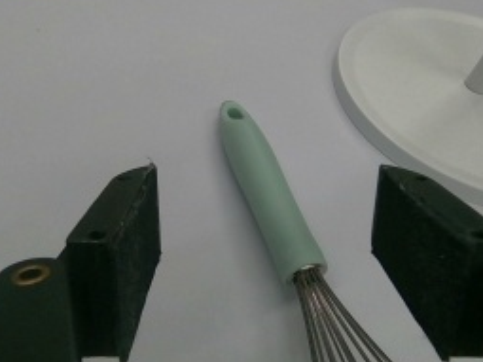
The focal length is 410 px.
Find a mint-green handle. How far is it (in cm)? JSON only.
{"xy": [292, 243], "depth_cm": 18.3}
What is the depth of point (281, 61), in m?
0.307
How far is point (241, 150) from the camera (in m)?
0.223
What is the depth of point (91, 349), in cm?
7.4
